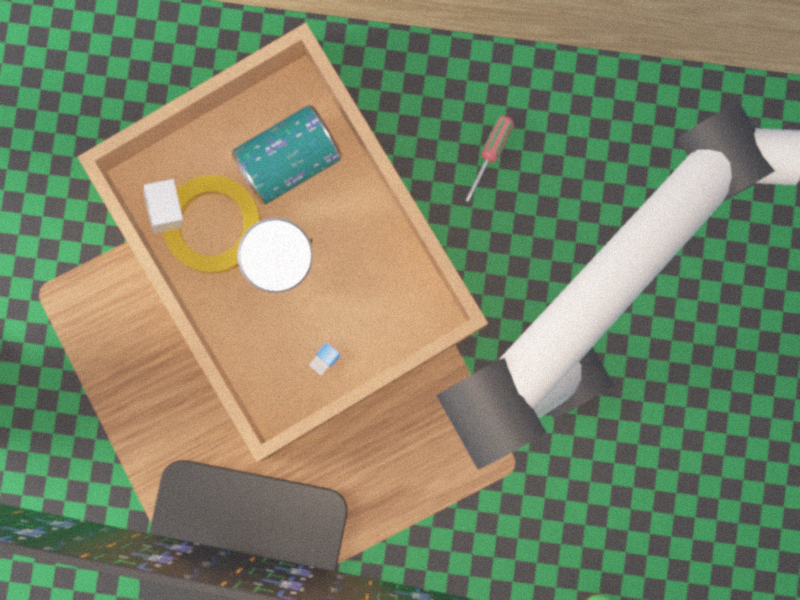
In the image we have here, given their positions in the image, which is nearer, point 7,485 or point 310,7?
point 7,485

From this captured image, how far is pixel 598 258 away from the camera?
1.45m

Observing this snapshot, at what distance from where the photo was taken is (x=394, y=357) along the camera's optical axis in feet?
5.70

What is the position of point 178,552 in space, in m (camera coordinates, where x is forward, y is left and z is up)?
(1.494, 0.222, -0.253)

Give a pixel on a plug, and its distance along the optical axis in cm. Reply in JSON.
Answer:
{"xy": [324, 359], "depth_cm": 172.6}

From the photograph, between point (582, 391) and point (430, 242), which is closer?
point (582, 391)

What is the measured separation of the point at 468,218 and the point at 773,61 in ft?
3.65

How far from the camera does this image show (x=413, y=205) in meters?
1.68

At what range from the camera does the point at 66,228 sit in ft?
5.76

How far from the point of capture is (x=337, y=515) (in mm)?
1716

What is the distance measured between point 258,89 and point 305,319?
0.28 m

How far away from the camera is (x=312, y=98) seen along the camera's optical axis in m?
1.76

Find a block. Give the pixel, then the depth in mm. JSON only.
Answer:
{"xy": [163, 206], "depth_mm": 1682}

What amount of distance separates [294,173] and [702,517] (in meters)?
0.61

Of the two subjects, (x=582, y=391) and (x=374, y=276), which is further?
(x=374, y=276)

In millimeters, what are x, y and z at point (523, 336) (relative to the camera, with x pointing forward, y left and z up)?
(1413, -117, -35)

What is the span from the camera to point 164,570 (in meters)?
1.33

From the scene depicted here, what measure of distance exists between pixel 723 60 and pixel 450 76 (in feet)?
3.37

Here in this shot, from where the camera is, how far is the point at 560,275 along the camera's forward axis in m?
1.75
